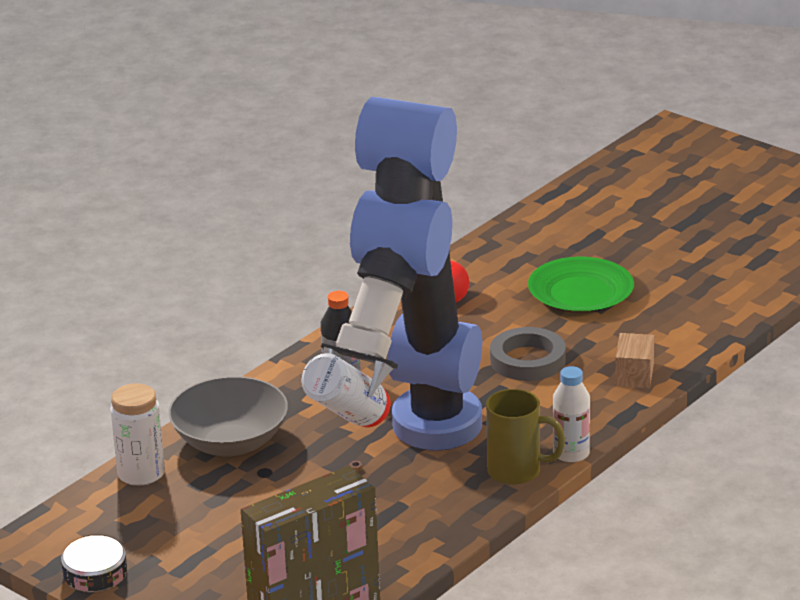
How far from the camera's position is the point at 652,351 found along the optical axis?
12.589 ft

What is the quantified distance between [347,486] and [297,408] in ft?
1.737

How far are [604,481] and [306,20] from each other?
7.341 feet

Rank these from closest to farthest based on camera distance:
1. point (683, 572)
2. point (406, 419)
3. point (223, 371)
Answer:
point (406, 419) < point (683, 572) < point (223, 371)

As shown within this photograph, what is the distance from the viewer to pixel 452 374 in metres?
3.640

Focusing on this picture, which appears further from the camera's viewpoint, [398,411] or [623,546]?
[623,546]

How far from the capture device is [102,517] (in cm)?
359.4

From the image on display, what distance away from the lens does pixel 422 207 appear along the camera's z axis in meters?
3.377

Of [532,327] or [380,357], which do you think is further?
[532,327]

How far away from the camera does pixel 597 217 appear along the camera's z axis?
14.006 ft

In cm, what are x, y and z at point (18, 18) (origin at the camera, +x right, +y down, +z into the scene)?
(-101.6, -75.0, 697.5)

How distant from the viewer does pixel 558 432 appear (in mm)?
3602

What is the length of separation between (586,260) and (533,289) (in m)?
0.122

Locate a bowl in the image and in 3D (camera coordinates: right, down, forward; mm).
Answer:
(228, 414), at (-248, 165, 3785)

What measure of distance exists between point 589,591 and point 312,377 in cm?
157.2

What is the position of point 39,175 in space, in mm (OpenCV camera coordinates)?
(-855, -295, 6209)

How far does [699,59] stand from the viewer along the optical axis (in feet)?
21.759

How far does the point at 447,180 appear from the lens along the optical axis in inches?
241.10
